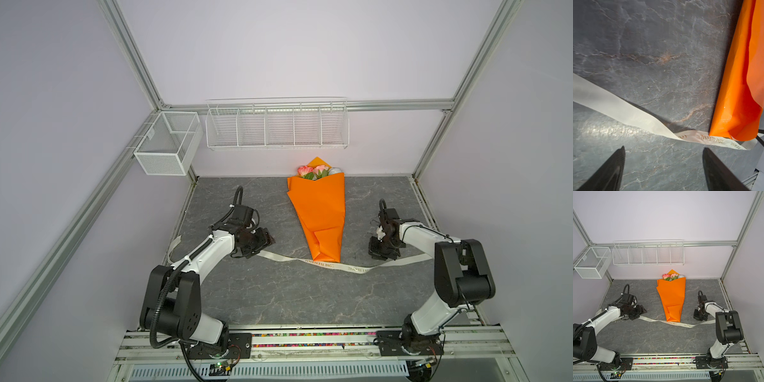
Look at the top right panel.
[request] How far away does the cream printed ribbon located at 589,95 sit from the point where this was shot in inches? Round it.
[reply] Approximately 5 inches.
[request] How far away does the surface at 696,108 sit from the point where this was shot in inches? Round it.
[reply] Approximately 9 inches.
[request] How far away does the surface at 628,80 sit from the point where this was shot in inches? Round it.
[reply] Approximately 5 inches.
[request] How far away does the surface at 755,147 sit from the point where this was shot in inches? Round it.
[reply] Approximately 20 inches.
[request] How far away does the surface at 614,114 sit from the point where this was shot in inches? Round it.
[reply] Approximately 5 inches.
[request] How far away does the surface at 617,159 sit from the point where this was shot in inches? Round it.
[reply] Approximately 3 inches.
